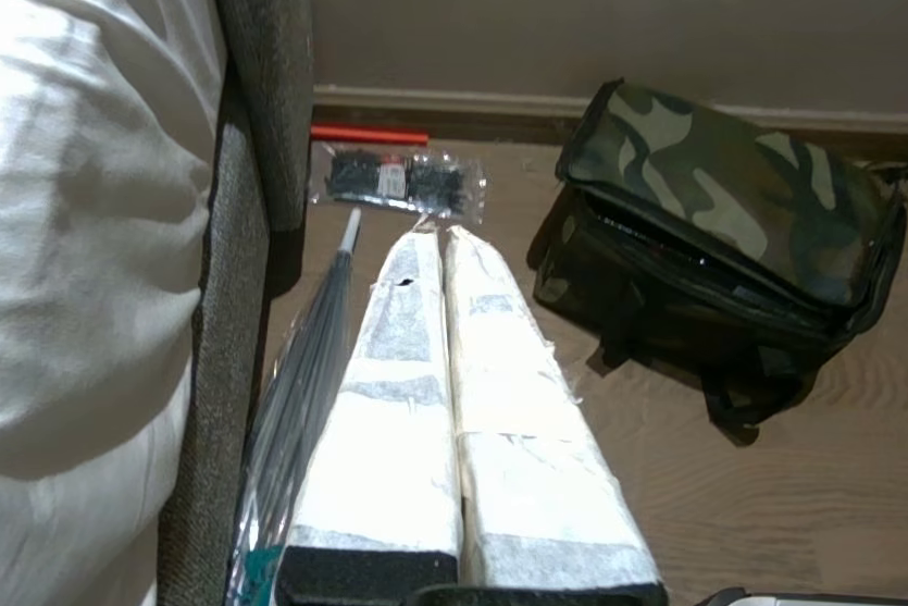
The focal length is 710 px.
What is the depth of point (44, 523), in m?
0.24
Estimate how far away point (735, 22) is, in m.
0.80
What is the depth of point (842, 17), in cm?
78.2
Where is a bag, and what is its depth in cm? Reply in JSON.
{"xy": [719, 212], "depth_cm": 69.6}
